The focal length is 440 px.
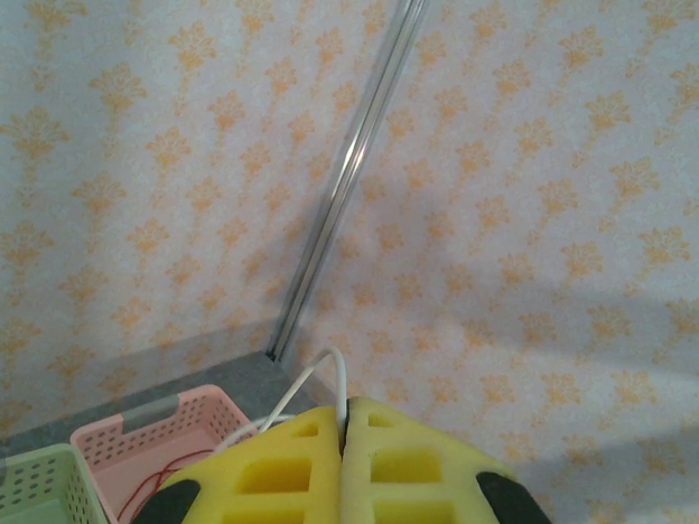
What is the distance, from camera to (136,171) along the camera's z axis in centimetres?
51.7

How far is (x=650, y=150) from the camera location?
56.0 cm

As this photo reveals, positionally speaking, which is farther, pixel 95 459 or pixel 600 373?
pixel 600 373

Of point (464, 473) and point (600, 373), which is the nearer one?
point (464, 473)

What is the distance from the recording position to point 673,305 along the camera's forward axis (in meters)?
0.564

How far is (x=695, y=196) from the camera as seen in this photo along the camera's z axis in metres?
0.539

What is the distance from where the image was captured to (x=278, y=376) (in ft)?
2.859

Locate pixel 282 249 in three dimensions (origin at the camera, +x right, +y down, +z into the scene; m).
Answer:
(-0.123, -0.024, 0.815)

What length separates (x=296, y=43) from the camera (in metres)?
0.592

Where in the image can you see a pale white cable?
(341, 379)

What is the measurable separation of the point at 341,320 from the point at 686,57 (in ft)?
2.140

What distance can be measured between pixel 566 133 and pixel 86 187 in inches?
24.23

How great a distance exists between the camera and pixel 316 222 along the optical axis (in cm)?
84.3

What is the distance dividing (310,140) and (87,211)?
0.351 metres

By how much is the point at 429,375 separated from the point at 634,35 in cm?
57.6

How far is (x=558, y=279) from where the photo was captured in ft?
2.097

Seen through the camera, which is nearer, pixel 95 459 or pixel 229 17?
pixel 229 17

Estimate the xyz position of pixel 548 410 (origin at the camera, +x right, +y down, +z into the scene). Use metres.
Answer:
(0.301, 0.224, 0.666)
